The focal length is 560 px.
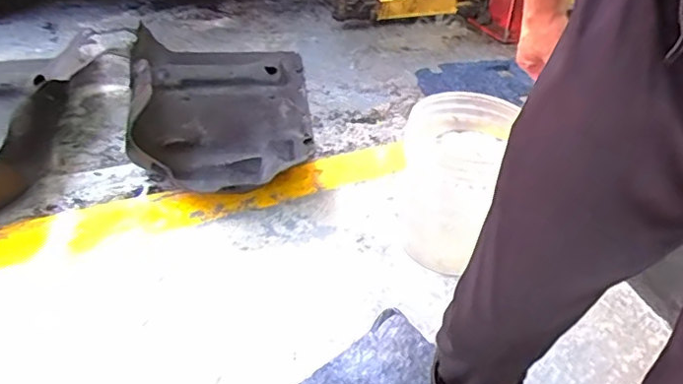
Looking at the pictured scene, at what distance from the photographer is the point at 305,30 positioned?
2.67 m

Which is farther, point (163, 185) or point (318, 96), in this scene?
point (318, 96)

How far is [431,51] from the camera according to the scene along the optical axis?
8.401ft

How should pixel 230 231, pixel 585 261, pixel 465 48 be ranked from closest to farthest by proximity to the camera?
pixel 585 261
pixel 230 231
pixel 465 48

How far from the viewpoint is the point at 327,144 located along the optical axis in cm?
184.9

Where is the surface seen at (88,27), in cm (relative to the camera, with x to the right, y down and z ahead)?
(-108.8, -71.1, 242.8)

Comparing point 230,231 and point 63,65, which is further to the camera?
point 63,65

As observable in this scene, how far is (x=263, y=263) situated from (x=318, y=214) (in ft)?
0.77

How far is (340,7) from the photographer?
2626mm

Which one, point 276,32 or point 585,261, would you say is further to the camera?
point 276,32

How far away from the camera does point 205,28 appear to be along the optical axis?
2.58m

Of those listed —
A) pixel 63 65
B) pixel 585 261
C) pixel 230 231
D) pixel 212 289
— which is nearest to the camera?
pixel 585 261

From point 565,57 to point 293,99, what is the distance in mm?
1673

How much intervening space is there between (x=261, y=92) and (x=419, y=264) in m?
0.98

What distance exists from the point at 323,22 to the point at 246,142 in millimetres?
1199

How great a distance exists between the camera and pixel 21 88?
1.89 metres

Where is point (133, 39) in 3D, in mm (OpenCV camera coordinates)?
(-778, -571, 2108)

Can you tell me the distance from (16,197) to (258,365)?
820 mm

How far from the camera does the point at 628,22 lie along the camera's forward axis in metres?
0.42

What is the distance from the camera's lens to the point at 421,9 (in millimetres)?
2794

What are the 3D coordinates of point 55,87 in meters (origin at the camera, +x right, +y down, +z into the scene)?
(-0.798, -0.294, 1.587)

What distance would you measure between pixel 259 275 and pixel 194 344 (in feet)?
0.78

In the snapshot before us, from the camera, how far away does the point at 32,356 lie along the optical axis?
134.8cm
